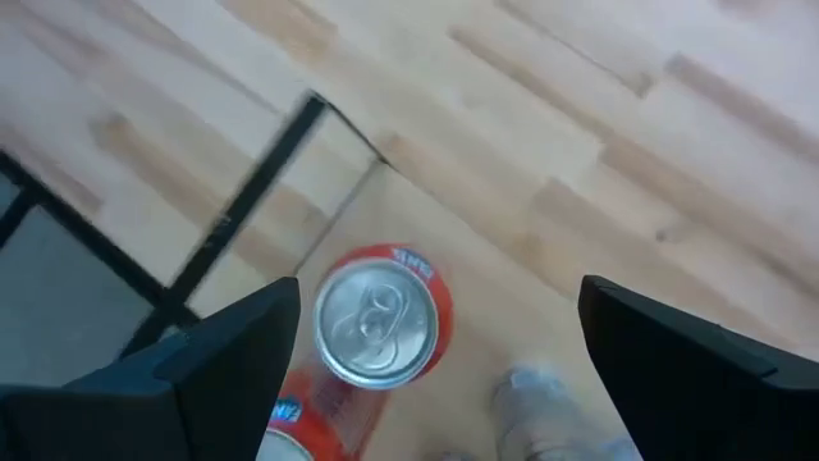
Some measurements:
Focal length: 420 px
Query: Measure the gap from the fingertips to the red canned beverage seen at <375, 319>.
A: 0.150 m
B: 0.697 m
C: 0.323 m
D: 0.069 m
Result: D
